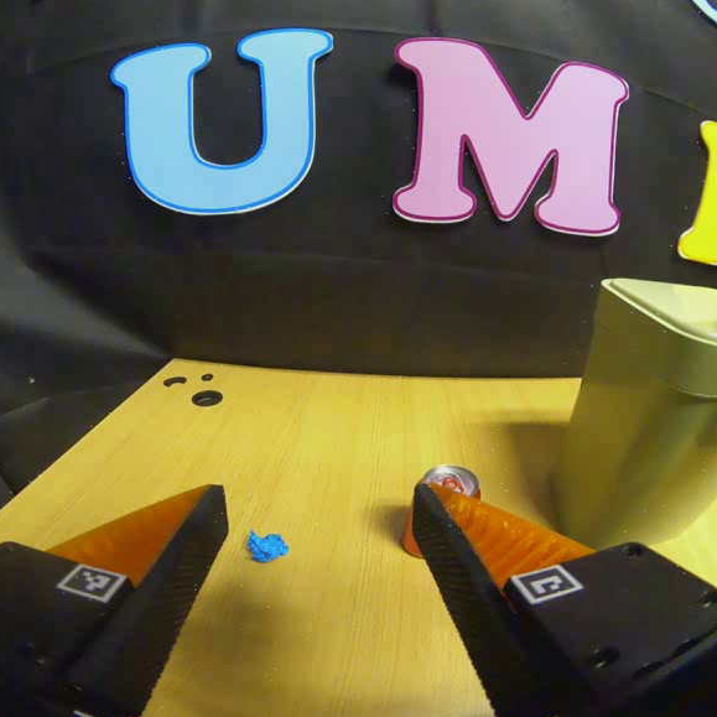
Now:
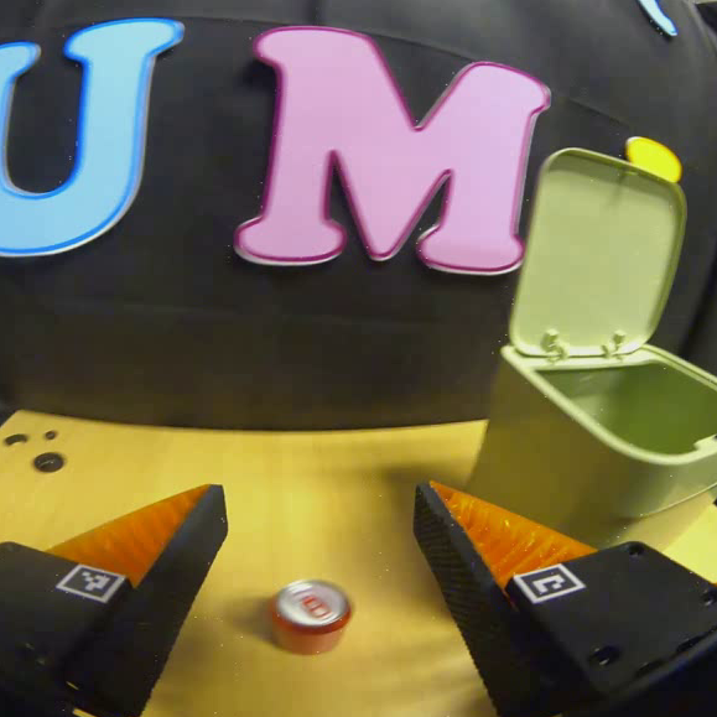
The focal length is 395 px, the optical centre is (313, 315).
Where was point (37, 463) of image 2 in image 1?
[196, 400]
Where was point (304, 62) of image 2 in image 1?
[434, 67]
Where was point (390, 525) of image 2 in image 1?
[506, 453]
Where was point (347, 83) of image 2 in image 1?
[470, 83]
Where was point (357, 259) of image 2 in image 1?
[487, 219]
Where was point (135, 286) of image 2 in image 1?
[307, 241]
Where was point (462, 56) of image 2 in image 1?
[554, 57]
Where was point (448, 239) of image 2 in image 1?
[558, 205]
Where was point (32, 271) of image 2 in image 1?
[217, 228]
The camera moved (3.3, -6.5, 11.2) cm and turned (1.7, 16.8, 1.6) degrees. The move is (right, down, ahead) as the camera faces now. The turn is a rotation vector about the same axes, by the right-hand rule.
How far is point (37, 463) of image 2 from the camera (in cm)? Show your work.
In image 1: (196, 400)
Lens distortion: too large to triangulate
Depth ~ 44.2 cm
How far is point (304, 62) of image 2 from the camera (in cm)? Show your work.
In image 1: (434, 67)
Lens distortion: too large to triangulate
Depth ~ 33.1 cm
